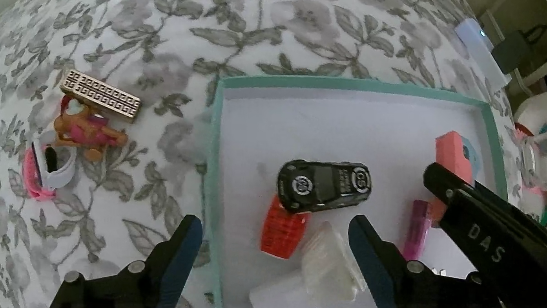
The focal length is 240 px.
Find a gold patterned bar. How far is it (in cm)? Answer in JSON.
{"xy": [100, 96], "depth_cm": 16.0}
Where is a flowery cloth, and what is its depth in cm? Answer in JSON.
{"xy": [236, 23], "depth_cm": 21.6}
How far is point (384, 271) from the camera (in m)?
0.07
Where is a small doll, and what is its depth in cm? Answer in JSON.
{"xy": [86, 133], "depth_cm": 15.1}
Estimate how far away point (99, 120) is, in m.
0.17
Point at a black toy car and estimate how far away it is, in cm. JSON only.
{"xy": [324, 186], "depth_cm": 14.5}
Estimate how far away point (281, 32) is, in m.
0.22
